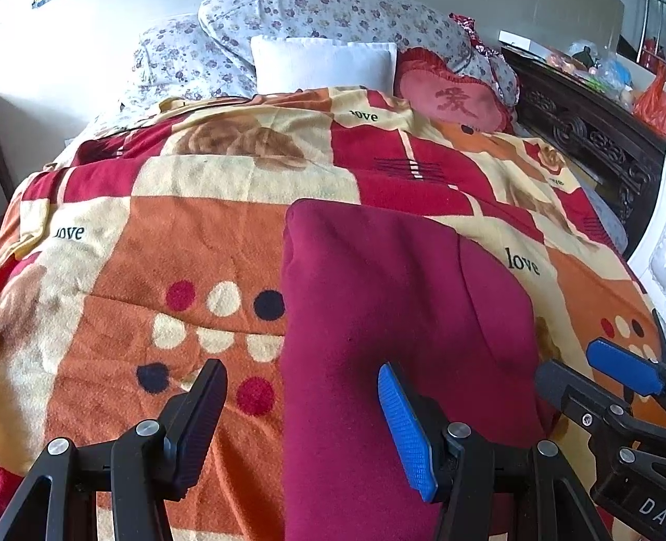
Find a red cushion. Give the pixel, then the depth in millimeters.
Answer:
[454, 94], 815 millimeters

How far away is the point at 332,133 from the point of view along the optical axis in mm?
493

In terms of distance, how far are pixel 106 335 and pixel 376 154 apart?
17.74 inches

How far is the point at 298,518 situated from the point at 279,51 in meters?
0.92

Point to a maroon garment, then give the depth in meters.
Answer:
[384,342], 0.178 meters

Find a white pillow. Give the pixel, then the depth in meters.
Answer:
[324, 63], 0.712 meters

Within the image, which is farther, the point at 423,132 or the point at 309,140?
the point at 423,132

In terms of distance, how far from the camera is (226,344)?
238 millimetres

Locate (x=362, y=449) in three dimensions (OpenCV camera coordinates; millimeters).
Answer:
(16, 85, 136)

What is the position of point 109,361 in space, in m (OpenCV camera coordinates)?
(-0.176, 0.071, 0.201)

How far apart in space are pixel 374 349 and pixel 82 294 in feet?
0.85

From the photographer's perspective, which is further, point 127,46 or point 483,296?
point 127,46

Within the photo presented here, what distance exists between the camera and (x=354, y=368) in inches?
6.45

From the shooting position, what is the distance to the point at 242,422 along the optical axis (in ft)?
0.64

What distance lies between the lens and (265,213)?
0.32 metres

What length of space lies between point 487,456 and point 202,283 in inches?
10.42

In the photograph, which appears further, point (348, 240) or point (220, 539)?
point (348, 240)

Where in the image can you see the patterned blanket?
(108, 274)

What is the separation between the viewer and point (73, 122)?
960 millimetres

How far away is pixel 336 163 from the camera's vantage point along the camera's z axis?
0.46 metres

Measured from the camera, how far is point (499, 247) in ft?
1.06
